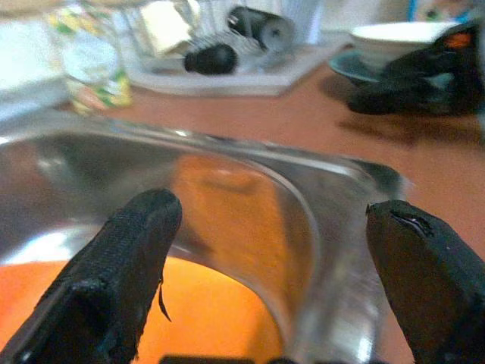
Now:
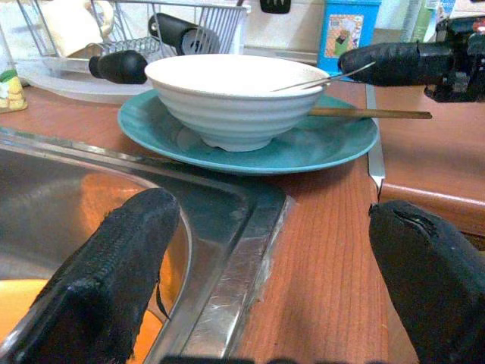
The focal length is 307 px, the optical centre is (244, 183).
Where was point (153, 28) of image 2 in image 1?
[232, 22]
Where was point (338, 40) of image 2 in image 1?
[429, 14]
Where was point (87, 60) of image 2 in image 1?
[180, 57]
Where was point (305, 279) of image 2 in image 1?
hidden
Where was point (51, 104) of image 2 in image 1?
[151, 99]
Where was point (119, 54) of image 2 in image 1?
[210, 48]
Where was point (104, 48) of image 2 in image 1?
[193, 44]
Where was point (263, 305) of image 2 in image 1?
hidden
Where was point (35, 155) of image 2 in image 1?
[149, 143]
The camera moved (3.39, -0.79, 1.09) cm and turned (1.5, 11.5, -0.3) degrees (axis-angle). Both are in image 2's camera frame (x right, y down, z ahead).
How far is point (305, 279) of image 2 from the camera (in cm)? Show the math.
Match in image 1: hidden, so can't triangulate
Estimated depth ≈ 16.9 cm
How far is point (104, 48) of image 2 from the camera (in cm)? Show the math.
Match in image 1: (193, 44)
Lens distortion: small
Corrected for the turn = (193, 44) rotated by (-1.5, -11.5, 0.3) degrees = (128, 46)
Shift in x = 128 - 104 = 24 px
Pixels from centre = 128 - 244 = -116 px
Depth = (focal length · move right - pixels from centre · move ahead) / shift = (307 · 3.39 - (-116) · 1.09) / 24 = (1040.73 - (-126.44)) / 24 = 1167.17 / 24 = 48.6 cm
